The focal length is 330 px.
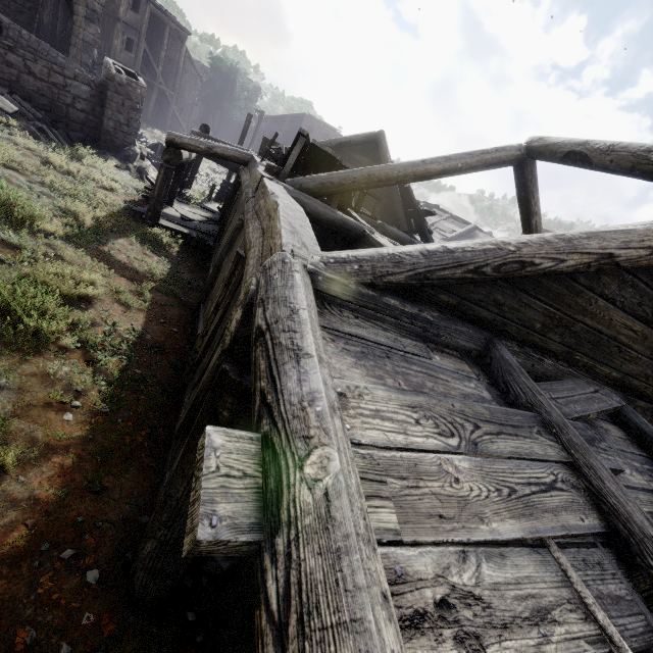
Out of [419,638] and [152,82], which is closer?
[419,638]

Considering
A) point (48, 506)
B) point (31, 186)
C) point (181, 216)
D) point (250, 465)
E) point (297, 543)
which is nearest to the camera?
point (297, 543)

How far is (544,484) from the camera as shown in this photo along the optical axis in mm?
1993

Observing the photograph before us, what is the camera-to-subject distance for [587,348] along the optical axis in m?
3.74

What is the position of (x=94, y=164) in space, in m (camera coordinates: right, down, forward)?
(-8.46, -5.89, 11.90)

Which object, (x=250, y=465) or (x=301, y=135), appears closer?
(x=250, y=465)

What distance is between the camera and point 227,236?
870 cm

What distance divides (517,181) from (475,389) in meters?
6.91

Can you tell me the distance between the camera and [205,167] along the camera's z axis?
2558 cm

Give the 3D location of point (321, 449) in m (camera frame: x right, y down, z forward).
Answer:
(-0.02, 0.47, 1.25)

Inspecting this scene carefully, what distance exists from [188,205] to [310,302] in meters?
13.8

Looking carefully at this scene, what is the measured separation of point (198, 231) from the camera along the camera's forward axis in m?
11.4

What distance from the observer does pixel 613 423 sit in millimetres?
3816

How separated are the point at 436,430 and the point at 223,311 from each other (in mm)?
3179

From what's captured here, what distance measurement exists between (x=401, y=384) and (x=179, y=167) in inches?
499

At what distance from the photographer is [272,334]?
1.80 metres

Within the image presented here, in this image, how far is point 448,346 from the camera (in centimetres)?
301

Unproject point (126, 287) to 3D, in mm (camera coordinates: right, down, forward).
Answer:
(-4188, -821, 6820)

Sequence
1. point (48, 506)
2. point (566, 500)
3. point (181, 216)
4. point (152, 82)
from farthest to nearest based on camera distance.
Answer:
1. point (152, 82)
2. point (181, 216)
3. point (48, 506)
4. point (566, 500)

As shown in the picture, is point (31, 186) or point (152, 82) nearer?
point (31, 186)

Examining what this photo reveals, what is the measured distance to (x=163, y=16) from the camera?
28812 millimetres

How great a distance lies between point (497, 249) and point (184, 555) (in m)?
2.85

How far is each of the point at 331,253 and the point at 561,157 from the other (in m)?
6.12
